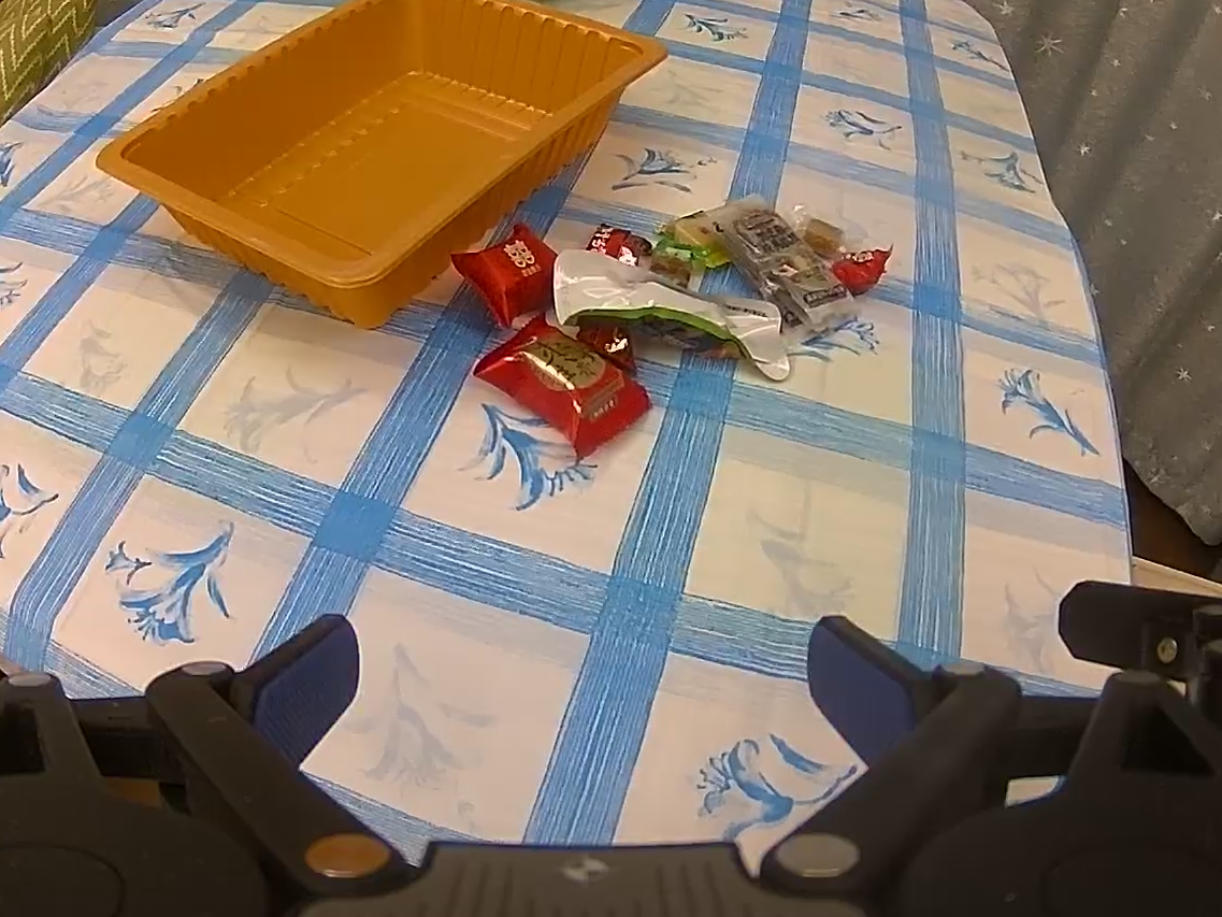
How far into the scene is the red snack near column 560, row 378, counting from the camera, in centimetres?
approximately 33 centimetres
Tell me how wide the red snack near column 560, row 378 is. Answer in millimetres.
approximately 36 millimetres
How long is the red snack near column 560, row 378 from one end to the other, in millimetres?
approximately 62 millimetres
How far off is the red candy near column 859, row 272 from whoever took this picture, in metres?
approximately 0.40 metres
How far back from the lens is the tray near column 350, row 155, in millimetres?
approximately 469 millimetres
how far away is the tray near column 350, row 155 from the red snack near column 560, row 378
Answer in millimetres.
approximately 248 millimetres
